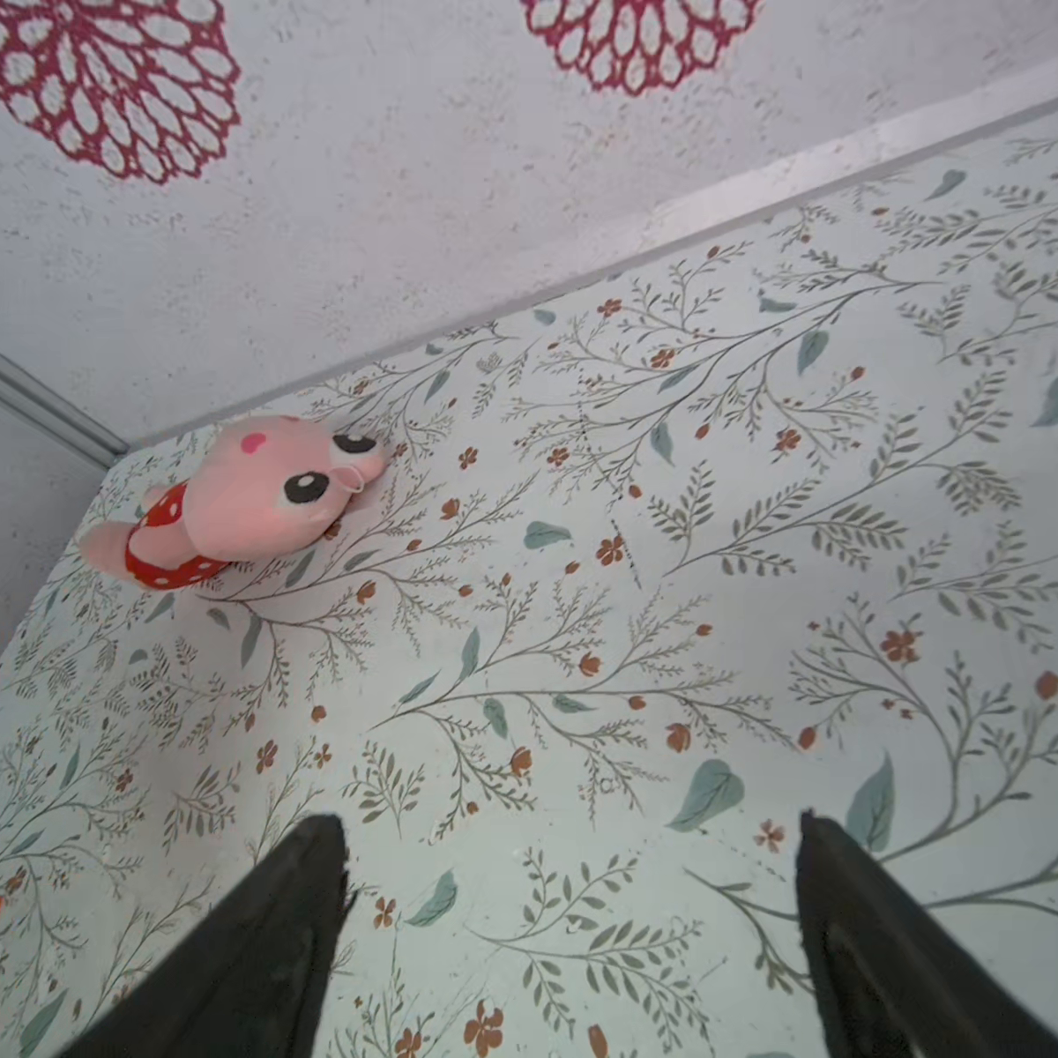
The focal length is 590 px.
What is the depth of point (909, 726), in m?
0.225
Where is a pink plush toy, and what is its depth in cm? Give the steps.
Location: (279, 475)
Edge pixels: (137, 583), (336, 434)
Apparent size = sqrt((336 - 137)**2 + (583 - 434)**2) = 249 px
Physical size ~ 17.6 cm
Distance = focal length * physical size / apparent size = 590 * 17.6 / 249 = 41.7 cm
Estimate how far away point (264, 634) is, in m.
0.410
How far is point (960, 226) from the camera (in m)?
0.337
